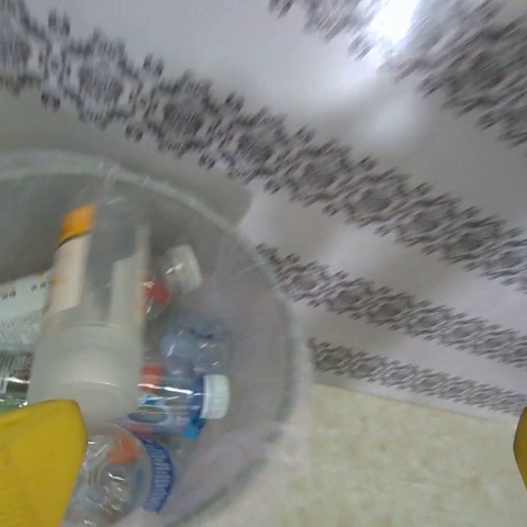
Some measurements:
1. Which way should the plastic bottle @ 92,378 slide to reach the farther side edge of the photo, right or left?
right
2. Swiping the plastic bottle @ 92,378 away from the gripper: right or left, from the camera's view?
left
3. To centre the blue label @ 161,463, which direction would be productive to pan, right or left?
left
